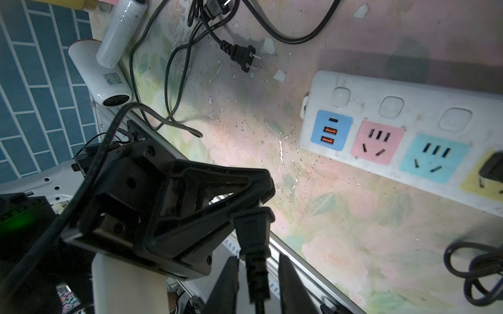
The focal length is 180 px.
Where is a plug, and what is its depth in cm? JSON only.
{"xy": [241, 54], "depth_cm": 22.7}
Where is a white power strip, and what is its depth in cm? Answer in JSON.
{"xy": [421, 134], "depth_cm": 14.7}
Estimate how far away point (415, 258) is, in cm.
20.8
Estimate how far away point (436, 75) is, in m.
0.152
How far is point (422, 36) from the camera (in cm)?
14.9
